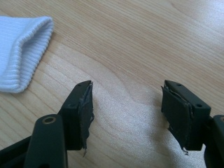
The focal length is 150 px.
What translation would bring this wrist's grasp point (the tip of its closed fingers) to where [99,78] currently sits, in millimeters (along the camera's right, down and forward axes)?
(-20, -11, 10)

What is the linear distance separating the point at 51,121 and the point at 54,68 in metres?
0.072

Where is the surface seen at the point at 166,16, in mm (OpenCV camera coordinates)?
(54, -65, 147)

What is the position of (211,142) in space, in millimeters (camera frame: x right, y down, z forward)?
(42, 25, 63)

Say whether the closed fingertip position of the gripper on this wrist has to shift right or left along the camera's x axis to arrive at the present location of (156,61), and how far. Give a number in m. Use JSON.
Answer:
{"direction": "right", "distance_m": 0.027}

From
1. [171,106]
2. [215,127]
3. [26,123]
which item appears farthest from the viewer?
[26,123]

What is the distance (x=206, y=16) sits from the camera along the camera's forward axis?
0.479ft

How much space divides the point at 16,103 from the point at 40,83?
23 mm

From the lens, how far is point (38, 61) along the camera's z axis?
0.127 m

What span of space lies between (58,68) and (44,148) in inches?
3.38

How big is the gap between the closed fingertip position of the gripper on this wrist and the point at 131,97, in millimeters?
6

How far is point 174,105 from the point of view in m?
0.078

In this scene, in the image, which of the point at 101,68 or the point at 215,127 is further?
the point at 101,68

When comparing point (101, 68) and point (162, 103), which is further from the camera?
point (101, 68)

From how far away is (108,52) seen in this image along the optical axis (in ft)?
0.432

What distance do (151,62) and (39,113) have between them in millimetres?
96

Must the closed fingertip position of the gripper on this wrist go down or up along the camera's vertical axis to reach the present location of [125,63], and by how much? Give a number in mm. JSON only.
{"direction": "up", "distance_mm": 24}

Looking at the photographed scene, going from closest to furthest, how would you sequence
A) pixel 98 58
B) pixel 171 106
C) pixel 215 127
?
pixel 215 127
pixel 171 106
pixel 98 58

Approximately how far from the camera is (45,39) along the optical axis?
13.2 centimetres

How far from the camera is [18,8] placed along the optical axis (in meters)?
0.157

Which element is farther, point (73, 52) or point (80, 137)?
point (73, 52)

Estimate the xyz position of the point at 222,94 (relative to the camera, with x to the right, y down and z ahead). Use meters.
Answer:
(0.084, 0.008, 0.114)

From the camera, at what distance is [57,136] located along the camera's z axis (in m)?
0.055

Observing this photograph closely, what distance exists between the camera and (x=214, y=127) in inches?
2.40

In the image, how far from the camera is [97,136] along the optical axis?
0.104 meters

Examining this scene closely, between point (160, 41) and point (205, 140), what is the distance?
0.093m

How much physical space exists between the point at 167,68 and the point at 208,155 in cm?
7.3
